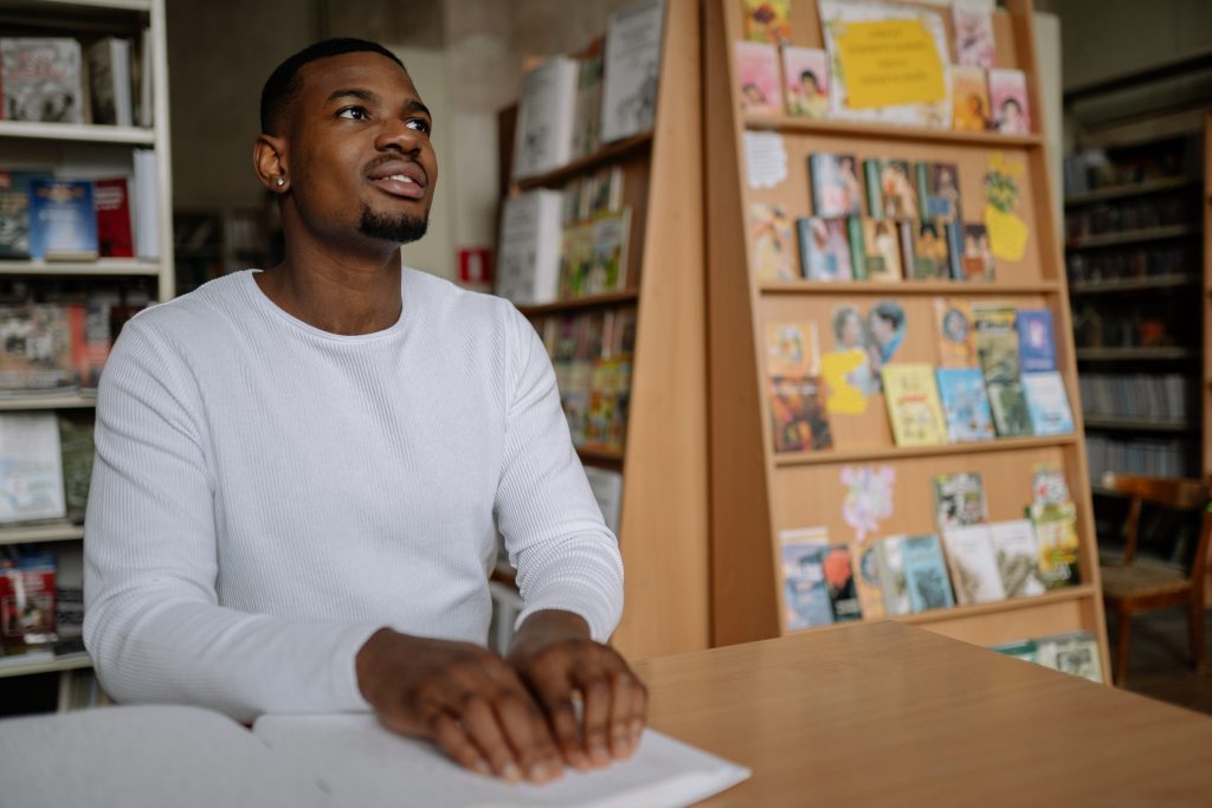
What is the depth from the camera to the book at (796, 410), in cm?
281.4
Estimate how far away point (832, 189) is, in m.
2.920
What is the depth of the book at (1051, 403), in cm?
310.5
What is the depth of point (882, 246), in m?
2.947
